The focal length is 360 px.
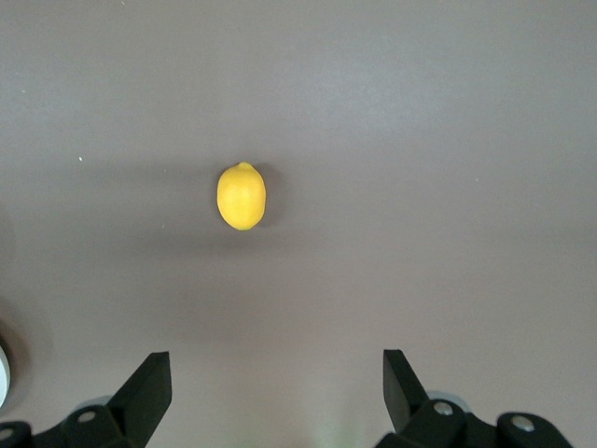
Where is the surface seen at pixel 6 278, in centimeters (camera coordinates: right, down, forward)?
(-46.0, 8.3, 55.8)

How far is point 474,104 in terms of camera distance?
494 millimetres

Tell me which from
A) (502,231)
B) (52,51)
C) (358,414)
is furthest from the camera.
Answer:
(358,414)

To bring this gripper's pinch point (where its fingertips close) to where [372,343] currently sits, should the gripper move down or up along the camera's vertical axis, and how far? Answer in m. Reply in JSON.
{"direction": "down", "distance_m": 0.135}

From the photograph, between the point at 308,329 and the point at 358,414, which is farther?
the point at 358,414

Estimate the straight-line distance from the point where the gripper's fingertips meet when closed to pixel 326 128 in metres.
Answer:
0.393

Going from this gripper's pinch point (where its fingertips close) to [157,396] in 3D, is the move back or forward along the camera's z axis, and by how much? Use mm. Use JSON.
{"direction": "back", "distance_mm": 28}

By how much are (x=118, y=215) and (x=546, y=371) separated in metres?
0.741

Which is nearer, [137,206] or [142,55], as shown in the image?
[142,55]

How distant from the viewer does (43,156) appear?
508mm

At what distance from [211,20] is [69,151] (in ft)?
0.886

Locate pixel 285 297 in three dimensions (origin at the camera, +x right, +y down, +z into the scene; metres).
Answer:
(-0.024, 0.113, 0.569)

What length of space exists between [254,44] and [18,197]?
40.7 centimetres

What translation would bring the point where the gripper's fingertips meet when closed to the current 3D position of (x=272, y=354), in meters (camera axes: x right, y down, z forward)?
(-0.036, 0.153, 0.433)

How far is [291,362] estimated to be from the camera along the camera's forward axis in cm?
60.1

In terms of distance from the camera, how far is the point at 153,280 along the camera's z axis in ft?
1.836

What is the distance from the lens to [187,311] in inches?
22.61

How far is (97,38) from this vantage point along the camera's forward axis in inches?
18.47

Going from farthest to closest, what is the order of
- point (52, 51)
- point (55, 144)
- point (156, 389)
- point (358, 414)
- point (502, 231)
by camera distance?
1. point (358, 414)
2. point (502, 231)
3. point (55, 144)
4. point (52, 51)
5. point (156, 389)

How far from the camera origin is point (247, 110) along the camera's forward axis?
494 mm

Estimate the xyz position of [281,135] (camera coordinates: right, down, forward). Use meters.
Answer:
(-0.027, -0.125, 0.504)

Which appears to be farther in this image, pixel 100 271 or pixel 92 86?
pixel 100 271

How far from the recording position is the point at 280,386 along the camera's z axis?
61.4 centimetres

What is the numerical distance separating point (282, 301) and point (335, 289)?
8.6cm

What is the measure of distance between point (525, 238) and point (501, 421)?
1.750ft

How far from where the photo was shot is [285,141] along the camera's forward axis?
1.660 feet

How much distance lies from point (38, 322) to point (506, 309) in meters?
0.757
